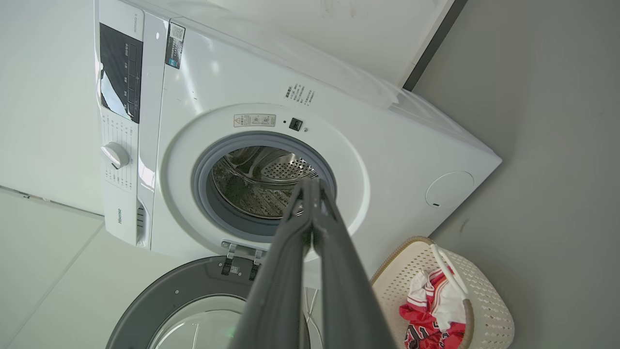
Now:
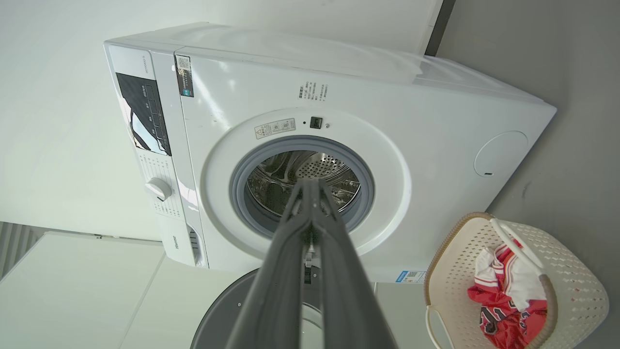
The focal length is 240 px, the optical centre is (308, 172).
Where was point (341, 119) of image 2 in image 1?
[319, 126]
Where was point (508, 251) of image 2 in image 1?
[441, 276]
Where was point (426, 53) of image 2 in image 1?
[404, 87]
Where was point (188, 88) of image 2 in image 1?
[175, 59]
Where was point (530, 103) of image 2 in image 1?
[481, 151]
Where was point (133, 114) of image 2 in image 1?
[104, 71]
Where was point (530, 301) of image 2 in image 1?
[451, 323]
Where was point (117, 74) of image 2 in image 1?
[101, 25]
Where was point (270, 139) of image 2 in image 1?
[247, 130]
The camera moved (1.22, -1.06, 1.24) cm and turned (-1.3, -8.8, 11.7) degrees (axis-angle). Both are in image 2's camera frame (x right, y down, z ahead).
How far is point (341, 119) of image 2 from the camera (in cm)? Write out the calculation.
Match in image 1: (319, 126)
Lens distortion: small
With the camera's turn undone = (319, 126) rotated by (1.3, 8.8, -11.7) degrees = (346, 114)
Shift in x = 346 - 341 = 5 px, too small to triangulate
Depth by eye ~ 45.7 cm
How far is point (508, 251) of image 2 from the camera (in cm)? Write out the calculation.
Match in image 1: (441, 276)
Lens distortion: too large to triangulate
Depth by eye ~ 49.1 cm
